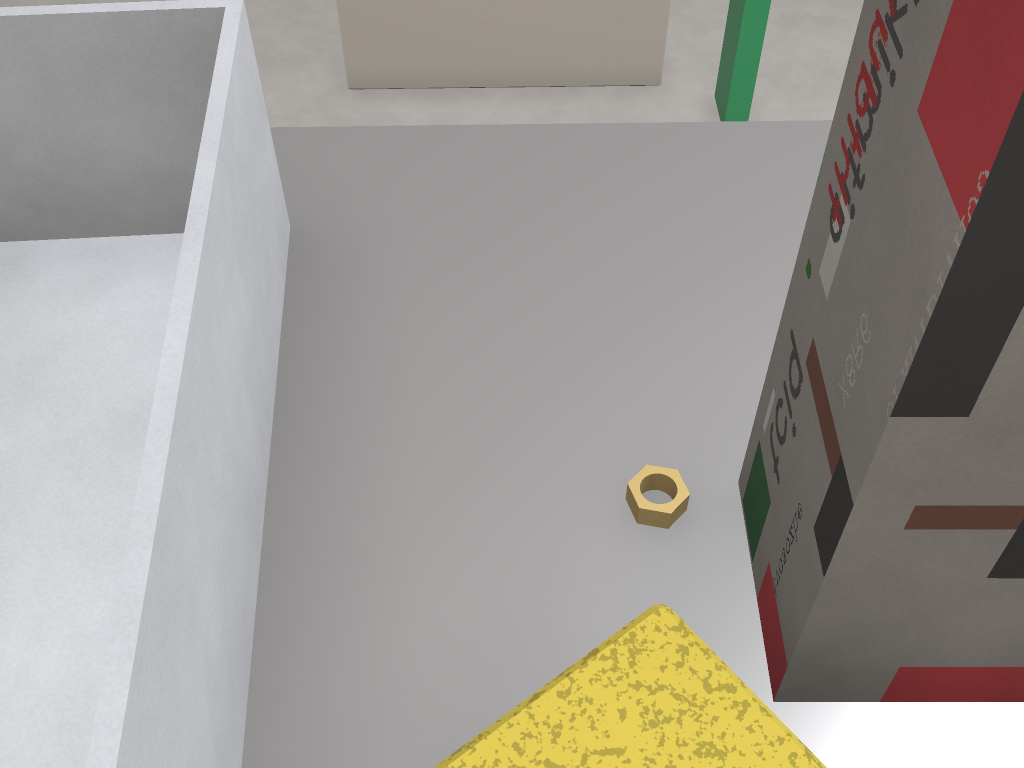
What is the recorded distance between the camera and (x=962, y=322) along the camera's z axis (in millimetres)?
145

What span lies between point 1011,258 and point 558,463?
0.15 meters

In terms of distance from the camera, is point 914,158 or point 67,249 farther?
point 67,249

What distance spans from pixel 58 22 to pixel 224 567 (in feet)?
0.48

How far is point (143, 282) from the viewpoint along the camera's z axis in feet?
1.02

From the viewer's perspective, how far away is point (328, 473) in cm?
27.2

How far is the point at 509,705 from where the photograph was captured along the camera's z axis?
0.23 meters

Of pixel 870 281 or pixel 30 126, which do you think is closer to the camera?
pixel 870 281

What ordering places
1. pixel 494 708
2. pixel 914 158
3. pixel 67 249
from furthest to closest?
pixel 67 249 > pixel 494 708 > pixel 914 158

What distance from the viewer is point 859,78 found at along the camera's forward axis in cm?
17.4

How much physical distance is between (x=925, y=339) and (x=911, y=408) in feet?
0.05

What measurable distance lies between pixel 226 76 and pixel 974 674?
206mm

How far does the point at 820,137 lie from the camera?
0.36 m

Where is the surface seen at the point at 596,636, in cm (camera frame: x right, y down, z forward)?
(1.9, 5.6, 24.3)

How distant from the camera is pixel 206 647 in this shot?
7.91 inches

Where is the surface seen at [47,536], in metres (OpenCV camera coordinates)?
(-0.108, 0.035, 0.257)

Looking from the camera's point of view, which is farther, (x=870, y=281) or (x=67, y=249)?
(x=67, y=249)

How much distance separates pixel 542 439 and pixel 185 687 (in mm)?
118

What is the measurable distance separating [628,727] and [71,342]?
0.18 metres

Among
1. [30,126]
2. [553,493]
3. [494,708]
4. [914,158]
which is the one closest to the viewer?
[914,158]

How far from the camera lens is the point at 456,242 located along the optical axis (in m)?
0.33

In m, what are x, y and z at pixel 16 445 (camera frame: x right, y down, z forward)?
(-0.123, 0.015, 0.274)

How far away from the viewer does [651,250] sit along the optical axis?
12.76 inches
